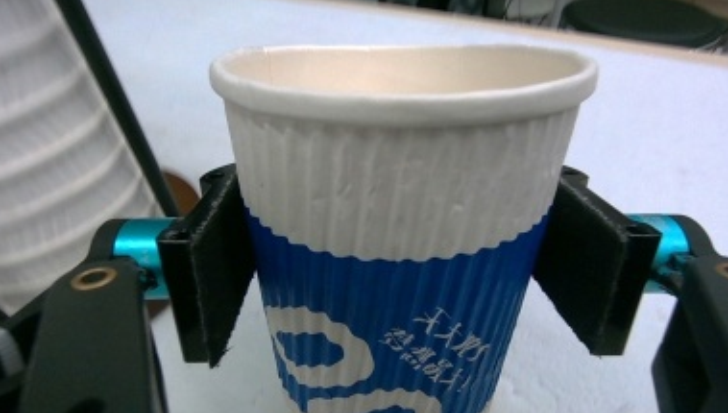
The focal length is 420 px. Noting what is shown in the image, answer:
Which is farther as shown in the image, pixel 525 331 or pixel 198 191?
pixel 198 191

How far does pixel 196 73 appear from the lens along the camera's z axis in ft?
1.028

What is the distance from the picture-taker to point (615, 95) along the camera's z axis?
0.872 ft

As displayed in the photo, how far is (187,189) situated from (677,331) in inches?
7.94

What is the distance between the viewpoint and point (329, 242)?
2.51 inches

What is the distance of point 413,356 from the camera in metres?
0.074

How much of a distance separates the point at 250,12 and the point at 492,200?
0.418m

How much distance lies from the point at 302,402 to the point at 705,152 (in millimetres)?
242

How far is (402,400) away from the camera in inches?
3.16

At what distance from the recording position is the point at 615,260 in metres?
0.071

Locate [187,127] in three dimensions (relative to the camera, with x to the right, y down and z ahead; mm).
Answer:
(-110, -49, 258)

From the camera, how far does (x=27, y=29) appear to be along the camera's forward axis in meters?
0.107

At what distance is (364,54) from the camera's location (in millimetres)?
103

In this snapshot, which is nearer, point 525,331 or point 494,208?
point 494,208

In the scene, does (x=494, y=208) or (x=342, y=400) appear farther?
(x=342, y=400)

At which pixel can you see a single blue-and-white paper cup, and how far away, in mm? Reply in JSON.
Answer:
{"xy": [394, 175], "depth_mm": 56}

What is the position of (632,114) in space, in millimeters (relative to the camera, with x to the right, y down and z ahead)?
(159, -55, 249)

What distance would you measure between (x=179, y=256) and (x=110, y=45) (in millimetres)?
385
